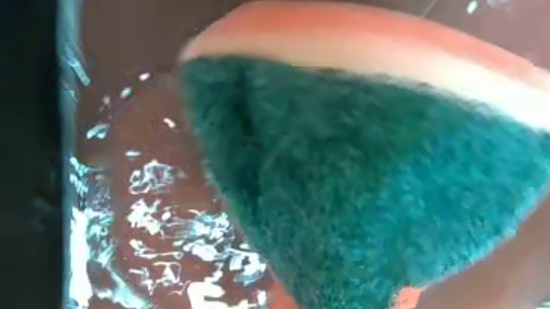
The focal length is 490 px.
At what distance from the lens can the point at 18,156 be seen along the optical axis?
15.3 centimetres

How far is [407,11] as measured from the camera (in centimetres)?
12.8

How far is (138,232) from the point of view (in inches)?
6.32

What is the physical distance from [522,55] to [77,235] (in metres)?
0.14

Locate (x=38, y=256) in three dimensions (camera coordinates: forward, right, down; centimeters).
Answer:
(16.7, -7.5, 3.3)

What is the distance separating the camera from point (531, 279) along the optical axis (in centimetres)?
16.0

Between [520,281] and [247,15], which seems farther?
[520,281]

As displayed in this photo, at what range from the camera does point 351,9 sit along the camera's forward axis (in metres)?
0.13

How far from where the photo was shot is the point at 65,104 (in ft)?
0.47

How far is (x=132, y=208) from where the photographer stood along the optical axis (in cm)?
15.7

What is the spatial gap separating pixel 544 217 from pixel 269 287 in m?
0.09

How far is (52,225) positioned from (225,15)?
86 mm

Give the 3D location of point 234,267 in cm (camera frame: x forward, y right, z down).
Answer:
(16.4, -1.3, 3.7)

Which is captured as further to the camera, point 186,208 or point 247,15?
point 186,208

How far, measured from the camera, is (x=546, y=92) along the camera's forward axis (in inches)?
5.22

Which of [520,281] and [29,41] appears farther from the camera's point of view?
[520,281]

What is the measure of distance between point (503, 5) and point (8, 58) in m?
0.13

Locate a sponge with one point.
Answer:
(370,184)
